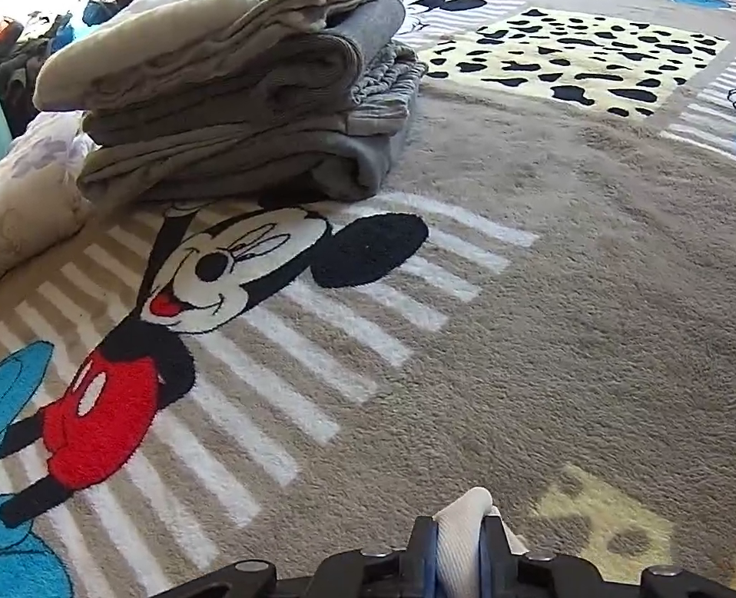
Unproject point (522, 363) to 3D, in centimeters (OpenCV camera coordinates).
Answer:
(6.2, 2.5, 22.2)

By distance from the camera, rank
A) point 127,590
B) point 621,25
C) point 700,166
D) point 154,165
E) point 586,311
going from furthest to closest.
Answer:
point 621,25 > point 154,165 > point 700,166 > point 586,311 > point 127,590

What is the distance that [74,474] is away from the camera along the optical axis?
0.235m

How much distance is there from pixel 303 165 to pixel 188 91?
0.338ft

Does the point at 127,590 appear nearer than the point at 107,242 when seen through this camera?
Yes

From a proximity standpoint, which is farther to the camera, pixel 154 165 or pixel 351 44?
pixel 154 165

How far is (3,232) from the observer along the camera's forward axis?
0.404 meters

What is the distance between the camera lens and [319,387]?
23.9 cm

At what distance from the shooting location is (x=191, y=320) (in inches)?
11.67

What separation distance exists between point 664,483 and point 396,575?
126 mm

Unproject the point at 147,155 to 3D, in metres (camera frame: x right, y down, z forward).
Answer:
(-0.161, -0.107, 0.387)

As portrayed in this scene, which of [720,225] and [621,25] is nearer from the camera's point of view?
[720,225]

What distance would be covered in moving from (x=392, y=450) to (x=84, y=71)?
0.336m

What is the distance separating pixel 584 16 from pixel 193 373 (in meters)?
0.616

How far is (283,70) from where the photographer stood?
324mm

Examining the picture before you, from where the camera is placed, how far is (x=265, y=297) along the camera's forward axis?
28.9 cm

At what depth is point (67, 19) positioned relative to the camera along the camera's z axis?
105.3 centimetres

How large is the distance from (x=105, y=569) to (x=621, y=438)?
0.679ft

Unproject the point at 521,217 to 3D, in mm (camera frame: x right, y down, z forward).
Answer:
(80, -45, 296)

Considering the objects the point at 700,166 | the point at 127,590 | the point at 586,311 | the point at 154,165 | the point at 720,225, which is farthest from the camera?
the point at 154,165

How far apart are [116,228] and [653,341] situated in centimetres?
37.9

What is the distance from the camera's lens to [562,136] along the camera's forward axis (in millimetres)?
362

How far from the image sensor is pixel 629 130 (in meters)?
0.356
